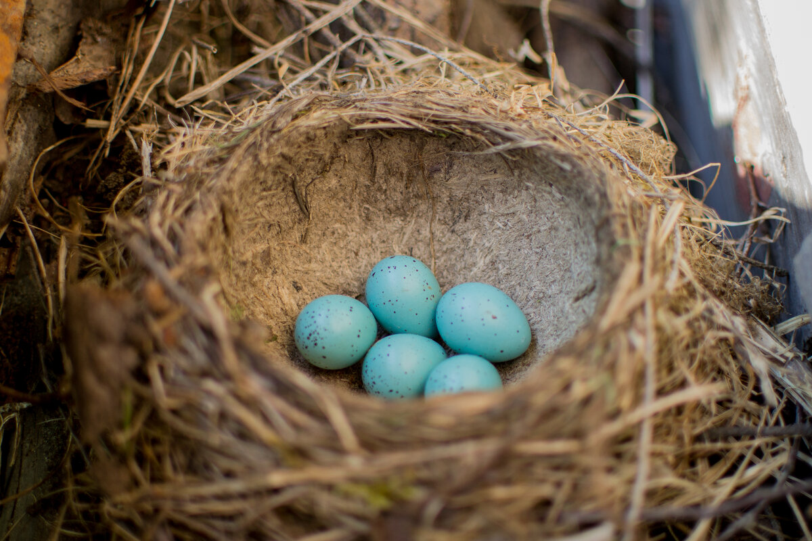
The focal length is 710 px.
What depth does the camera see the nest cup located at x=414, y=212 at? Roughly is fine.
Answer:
8 inches.
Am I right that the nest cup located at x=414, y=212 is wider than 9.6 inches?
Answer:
Nope.
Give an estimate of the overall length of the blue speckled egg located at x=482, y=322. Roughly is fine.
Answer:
1 inch.
